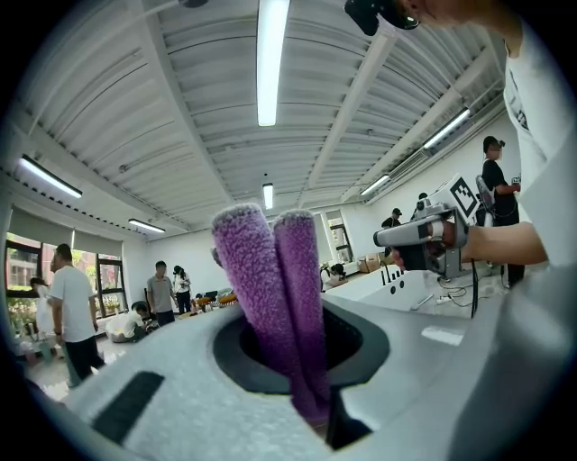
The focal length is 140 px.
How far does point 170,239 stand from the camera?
3758 mm

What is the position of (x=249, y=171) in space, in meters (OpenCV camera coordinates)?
(-0.783, -1.062, 2.399)

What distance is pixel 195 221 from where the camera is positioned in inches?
149.66

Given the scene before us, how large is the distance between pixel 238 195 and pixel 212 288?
3041 millimetres

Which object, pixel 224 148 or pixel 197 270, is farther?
pixel 197 270

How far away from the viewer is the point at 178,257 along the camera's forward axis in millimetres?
3726

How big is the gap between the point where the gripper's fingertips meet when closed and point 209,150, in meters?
2.278

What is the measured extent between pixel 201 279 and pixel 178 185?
305.7cm

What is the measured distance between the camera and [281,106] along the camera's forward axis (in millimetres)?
1319

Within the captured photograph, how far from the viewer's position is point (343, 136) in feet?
6.521

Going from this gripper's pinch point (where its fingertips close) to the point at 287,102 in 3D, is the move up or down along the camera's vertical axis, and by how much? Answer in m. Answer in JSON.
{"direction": "up", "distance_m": 1.543}

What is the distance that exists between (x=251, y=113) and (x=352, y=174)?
293.8cm

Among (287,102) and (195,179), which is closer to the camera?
(287,102)

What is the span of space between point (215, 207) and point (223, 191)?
116.2 centimetres

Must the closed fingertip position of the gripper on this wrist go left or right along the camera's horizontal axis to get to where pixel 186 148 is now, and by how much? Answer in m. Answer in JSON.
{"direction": "left", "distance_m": 1.457}

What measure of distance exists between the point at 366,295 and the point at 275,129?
2.461 metres

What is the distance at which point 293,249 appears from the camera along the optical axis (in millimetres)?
72

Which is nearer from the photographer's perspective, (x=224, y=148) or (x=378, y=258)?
(x=224, y=148)

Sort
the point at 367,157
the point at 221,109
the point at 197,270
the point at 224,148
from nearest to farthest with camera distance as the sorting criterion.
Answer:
the point at 221,109, the point at 224,148, the point at 367,157, the point at 197,270

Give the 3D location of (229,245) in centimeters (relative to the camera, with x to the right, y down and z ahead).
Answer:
(-3.1, 0.9, 6.5)

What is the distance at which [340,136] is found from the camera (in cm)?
179.5

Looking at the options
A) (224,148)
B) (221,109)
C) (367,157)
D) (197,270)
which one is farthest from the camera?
(197,270)

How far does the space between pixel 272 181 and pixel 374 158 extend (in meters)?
2.515

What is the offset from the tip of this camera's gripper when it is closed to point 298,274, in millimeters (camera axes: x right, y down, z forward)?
(-4, -28, -38)

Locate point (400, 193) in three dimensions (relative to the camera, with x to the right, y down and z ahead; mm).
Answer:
(3694, -1168, 3785)

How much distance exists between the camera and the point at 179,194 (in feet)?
7.645

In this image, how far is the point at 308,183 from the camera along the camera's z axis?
128.36 inches
